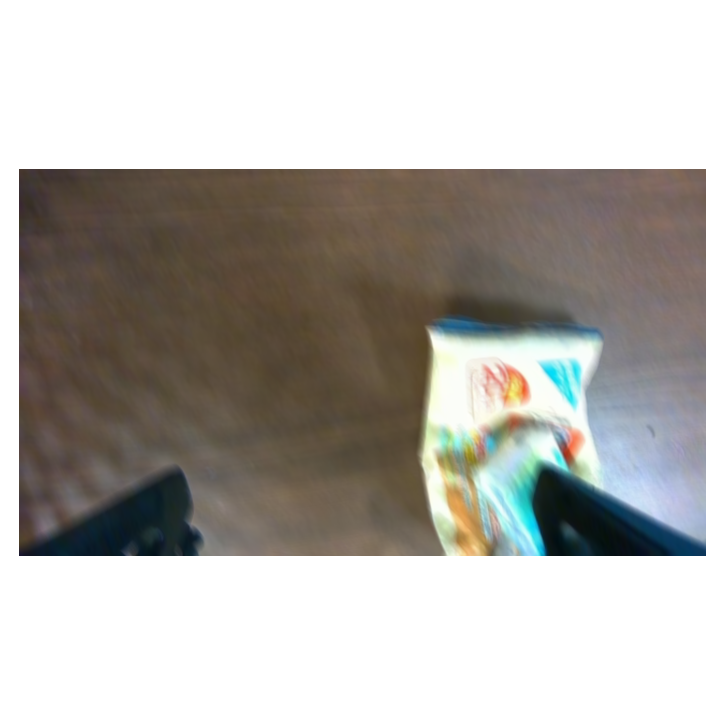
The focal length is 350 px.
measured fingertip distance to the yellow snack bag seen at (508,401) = 14.7 centimetres
